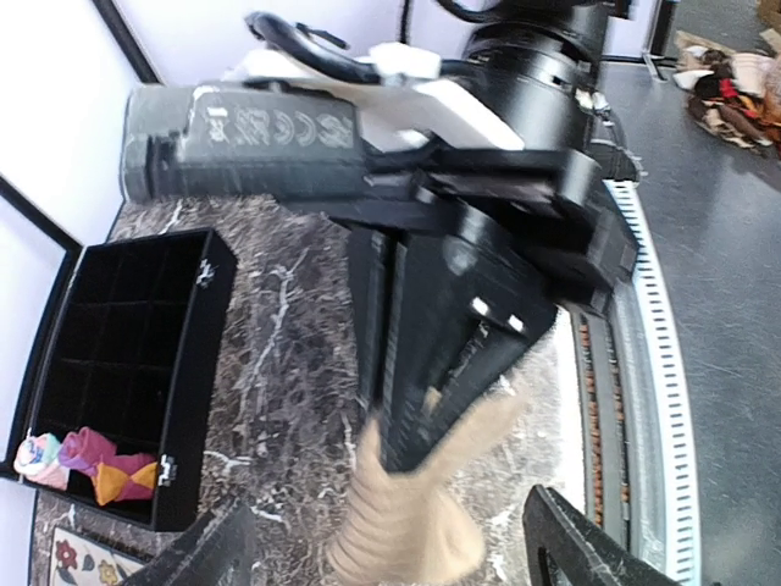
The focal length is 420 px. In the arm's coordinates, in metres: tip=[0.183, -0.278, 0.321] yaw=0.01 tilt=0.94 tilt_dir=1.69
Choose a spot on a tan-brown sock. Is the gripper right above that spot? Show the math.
Tan-brown sock: pixel (405, 531)
Spot straight below the gripper: (408, 515)
Error right in the picture ≈ -0.001 m
Error up in the picture ≈ -0.006 m
Picture right, in the arm's axes = (cos(yaw), sin(yaw)) = (cos(0.01), sin(0.01)) = (1.000, 0.010)
Picture up, in the arm's axes = (-sin(yaw), cos(yaw)) = (-0.010, 1.000)
Move = error right × picture right + error up × picture up = -0.001 × (1.000, 0.010) + (-0.006) × (-0.010, 1.000) = (-0.001, -0.006) m
Goal = tip + move = (0.183, -0.278) + (-0.001, -0.006) = (0.182, -0.284) m
Distance to move = √((-0.001)² + (-0.006)²) = 0.006 m
Lined up (within 0.02 m)? 0.006 < 0.02, so yes
